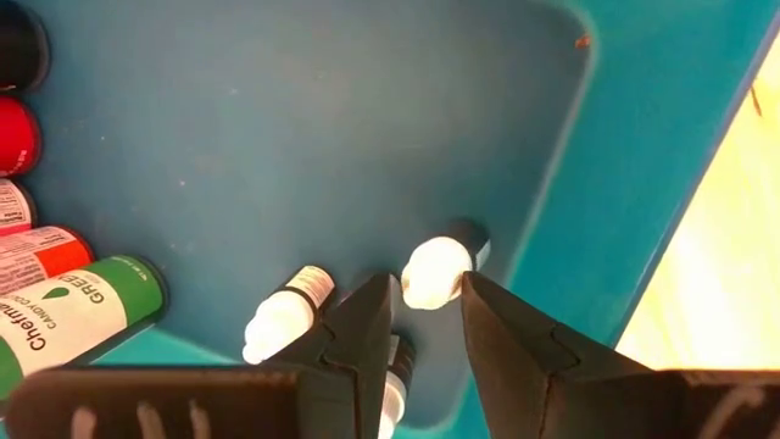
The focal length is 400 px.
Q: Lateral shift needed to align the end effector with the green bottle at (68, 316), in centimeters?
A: Estimate: 11.8 centimeters to the left.
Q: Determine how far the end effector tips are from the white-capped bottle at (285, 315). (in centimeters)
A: approx 4.7 centimeters
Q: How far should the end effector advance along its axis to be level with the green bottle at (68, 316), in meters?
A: Around 0.015 meters to go.
